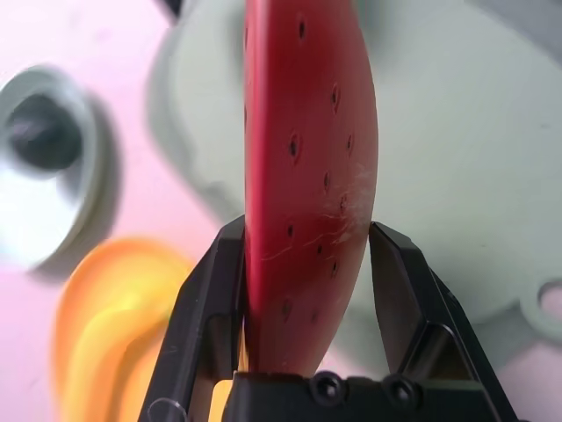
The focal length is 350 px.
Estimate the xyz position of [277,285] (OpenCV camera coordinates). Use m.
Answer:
(-0.001, 0.018, 0.085)

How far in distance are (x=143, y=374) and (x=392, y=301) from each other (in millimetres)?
238

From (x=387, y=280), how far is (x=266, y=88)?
0.227 ft

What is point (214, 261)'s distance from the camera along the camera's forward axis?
0.092 metres

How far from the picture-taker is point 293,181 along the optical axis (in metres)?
0.080

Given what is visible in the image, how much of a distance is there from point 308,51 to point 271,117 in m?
0.017

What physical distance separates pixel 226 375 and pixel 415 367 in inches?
1.86

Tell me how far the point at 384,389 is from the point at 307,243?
0.040 m

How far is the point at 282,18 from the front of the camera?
6.5 cm

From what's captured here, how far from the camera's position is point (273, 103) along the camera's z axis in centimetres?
6.9

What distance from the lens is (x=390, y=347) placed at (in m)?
0.098

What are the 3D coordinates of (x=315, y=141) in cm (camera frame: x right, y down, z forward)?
(0.8, -1.7, 8.3)

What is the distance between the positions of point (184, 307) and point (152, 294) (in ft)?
0.671

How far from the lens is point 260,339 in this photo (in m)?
0.087

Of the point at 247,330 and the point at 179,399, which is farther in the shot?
the point at 247,330

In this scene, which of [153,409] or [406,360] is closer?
[153,409]

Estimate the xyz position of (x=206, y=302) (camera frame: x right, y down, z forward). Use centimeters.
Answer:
(-1.7, 2.1, 8.0)

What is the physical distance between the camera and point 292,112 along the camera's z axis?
7.4cm

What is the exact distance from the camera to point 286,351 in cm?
9.7

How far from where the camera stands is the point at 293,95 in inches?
2.86
